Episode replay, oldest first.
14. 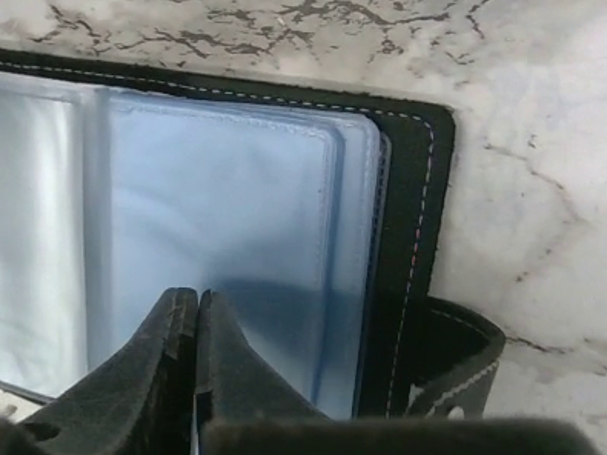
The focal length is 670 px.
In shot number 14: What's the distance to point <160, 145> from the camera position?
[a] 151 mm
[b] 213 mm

a

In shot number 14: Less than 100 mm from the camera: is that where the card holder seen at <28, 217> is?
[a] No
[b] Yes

a

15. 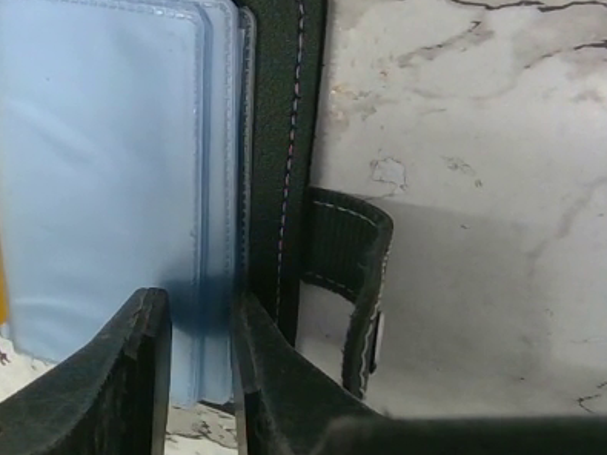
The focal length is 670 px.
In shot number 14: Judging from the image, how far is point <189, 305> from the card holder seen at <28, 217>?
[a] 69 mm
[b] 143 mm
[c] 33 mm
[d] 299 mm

a

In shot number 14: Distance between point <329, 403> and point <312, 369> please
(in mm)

9 mm.

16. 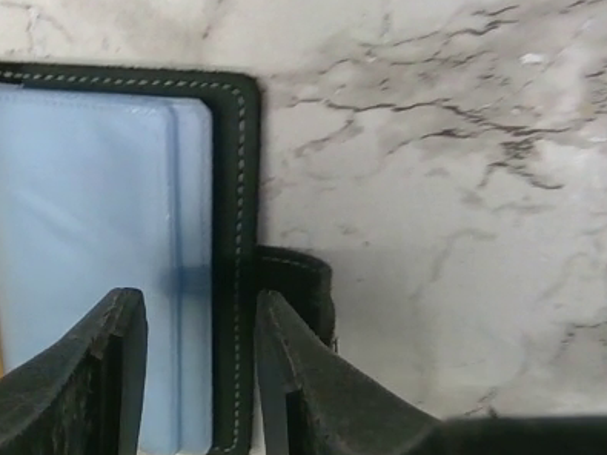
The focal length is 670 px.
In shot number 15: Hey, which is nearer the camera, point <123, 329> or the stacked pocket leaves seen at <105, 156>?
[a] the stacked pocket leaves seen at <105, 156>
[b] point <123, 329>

b

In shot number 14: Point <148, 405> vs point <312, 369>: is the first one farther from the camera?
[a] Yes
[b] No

b

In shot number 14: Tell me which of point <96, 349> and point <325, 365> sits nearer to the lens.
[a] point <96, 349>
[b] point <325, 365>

b

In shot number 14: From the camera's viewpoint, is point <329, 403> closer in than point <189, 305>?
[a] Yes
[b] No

b

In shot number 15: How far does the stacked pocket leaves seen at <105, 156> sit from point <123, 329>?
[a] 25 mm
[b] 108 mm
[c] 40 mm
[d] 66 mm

c

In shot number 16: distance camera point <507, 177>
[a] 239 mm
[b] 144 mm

b

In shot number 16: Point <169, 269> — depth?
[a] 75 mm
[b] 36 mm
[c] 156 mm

c

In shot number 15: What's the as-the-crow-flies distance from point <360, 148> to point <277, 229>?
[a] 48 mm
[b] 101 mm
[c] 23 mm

c

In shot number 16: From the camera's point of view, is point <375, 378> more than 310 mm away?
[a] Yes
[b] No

b

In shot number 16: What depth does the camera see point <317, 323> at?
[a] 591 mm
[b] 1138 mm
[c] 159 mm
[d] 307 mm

c

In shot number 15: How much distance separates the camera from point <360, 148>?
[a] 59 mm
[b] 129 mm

b

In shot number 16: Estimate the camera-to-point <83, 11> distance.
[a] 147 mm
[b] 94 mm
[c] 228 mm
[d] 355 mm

a

